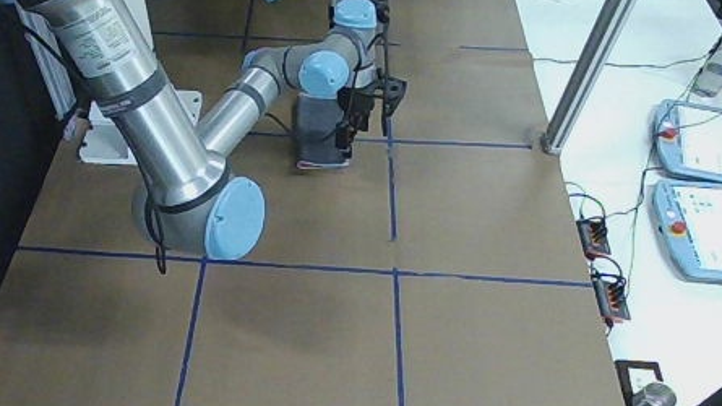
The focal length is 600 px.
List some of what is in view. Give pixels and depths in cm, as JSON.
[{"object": "pink towel with white edge", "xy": [318, 119], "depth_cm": 150.0}, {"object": "aluminium frame post", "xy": [599, 59], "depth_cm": 121.4}, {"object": "silver metal cylinder", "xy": [656, 401], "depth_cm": 109.1}, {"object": "black power strip", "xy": [593, 231], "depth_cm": 137.8}]
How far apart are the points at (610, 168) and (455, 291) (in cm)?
69.0
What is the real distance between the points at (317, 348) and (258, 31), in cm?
104.3
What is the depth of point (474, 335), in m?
1.156
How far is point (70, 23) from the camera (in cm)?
63.8
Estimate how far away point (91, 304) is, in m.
1.196
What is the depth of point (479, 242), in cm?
128.7
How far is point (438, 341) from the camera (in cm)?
114.6
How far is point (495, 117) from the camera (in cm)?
151.8
